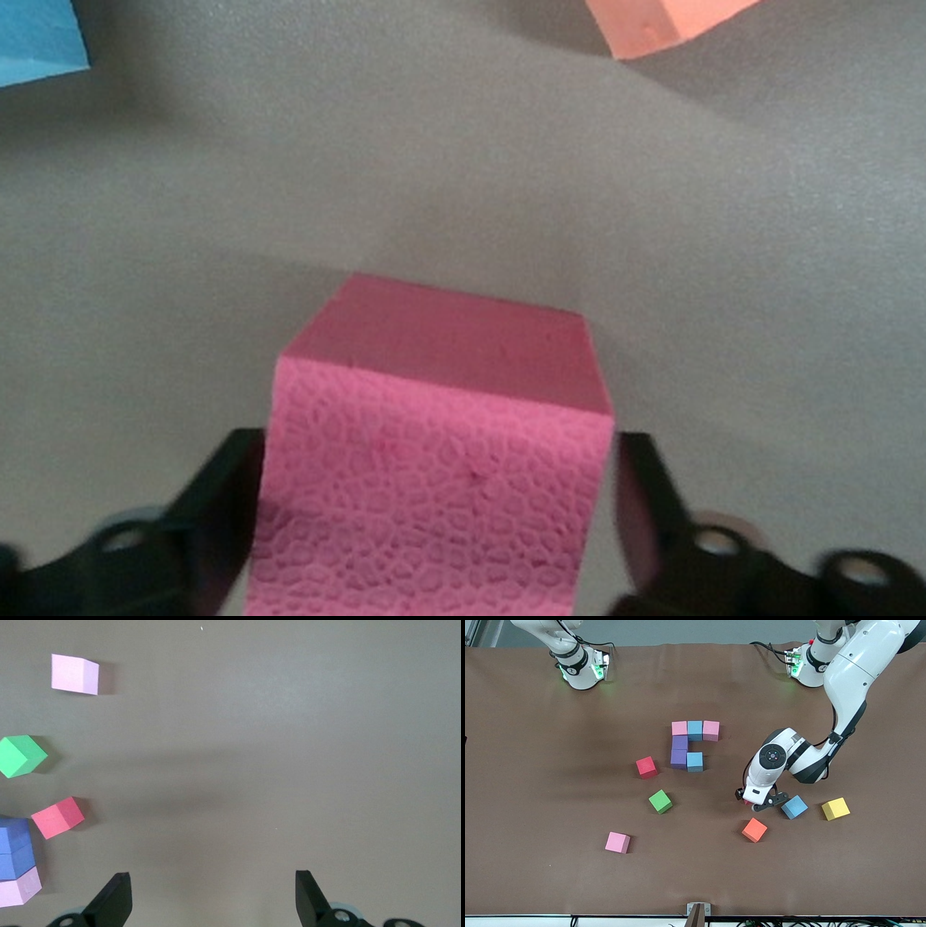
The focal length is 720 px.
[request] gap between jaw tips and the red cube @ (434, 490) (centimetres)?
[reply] 4.1
